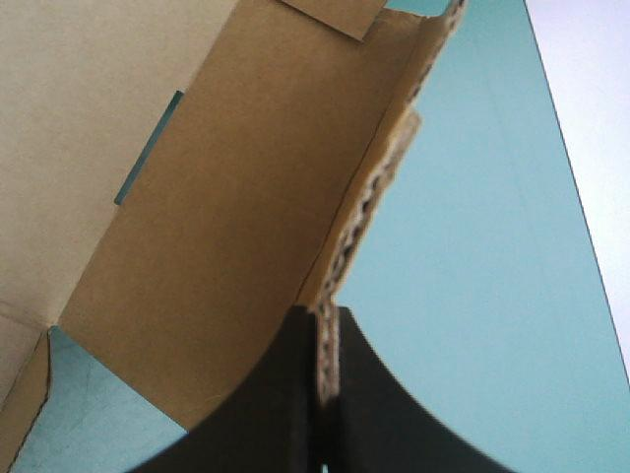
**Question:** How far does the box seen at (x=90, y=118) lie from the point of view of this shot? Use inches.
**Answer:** 9.2

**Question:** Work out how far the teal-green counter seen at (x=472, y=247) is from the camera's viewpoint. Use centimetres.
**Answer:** 33.2

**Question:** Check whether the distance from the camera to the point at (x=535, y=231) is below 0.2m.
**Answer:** no

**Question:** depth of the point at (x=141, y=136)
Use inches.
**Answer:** 9.6

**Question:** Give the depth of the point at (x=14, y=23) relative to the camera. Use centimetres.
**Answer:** 22.1

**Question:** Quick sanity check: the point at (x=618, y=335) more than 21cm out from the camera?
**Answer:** yes

